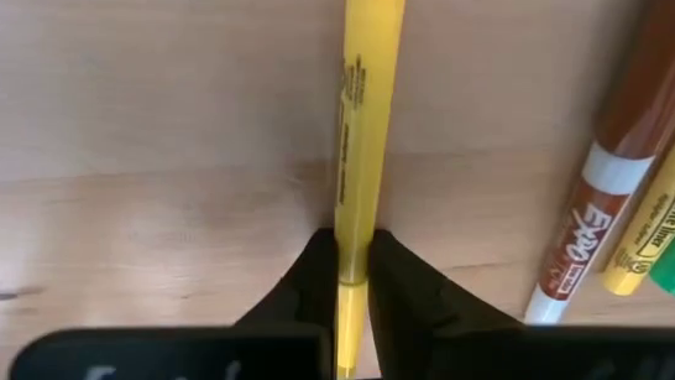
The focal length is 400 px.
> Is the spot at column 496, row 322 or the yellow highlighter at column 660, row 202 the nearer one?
The spot at column 496, row 322 is closer.
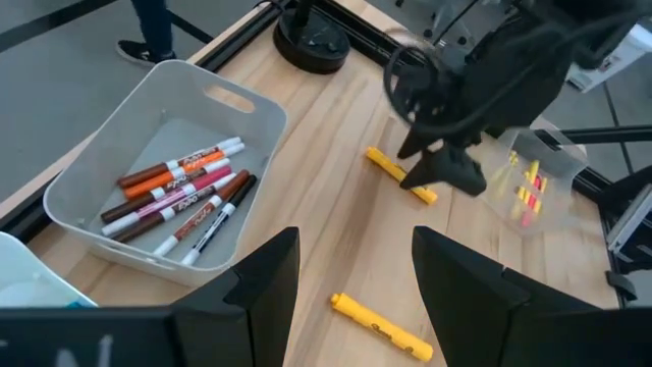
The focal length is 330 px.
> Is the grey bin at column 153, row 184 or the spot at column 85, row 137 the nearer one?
The grey bin at column 153, row 184 is closer.
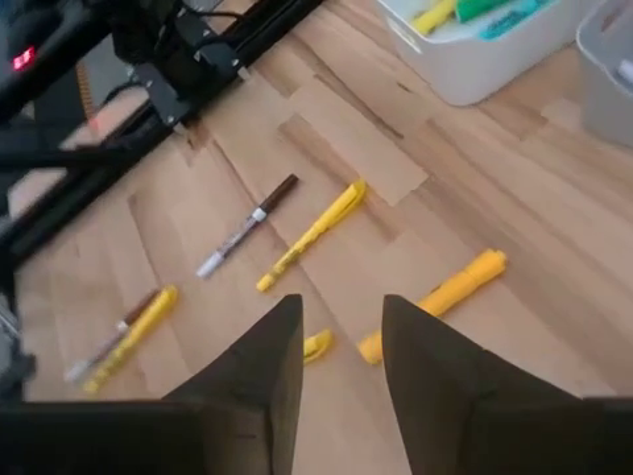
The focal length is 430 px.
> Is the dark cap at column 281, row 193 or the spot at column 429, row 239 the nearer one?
The spot at column 429, row 239 is closer.
